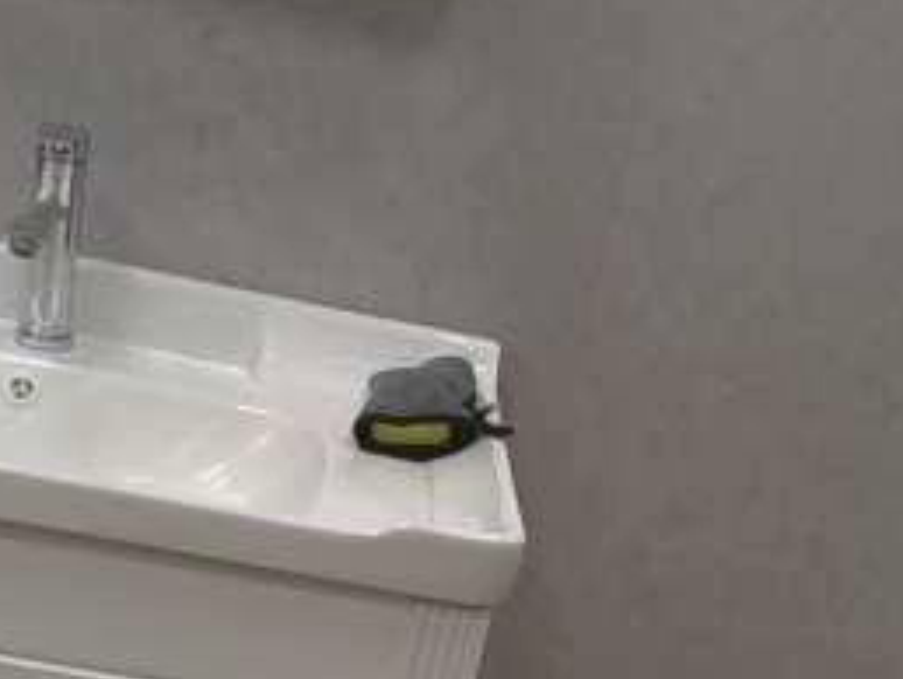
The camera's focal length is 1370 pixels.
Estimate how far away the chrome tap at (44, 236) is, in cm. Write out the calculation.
Physical size: about 19.3 cm
Edge pixels: (33, 346), (57, 124)
Size in pixels = sqrt((57 - 33)^2 + (346 - 124)^2) = 223 px
Distance from the camera = focal length * physical size / size in pixels = 1370 * 19.3 / 223 = 118.6 cm
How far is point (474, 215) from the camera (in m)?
1.252
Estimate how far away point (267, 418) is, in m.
1.173
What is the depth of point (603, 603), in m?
1.391
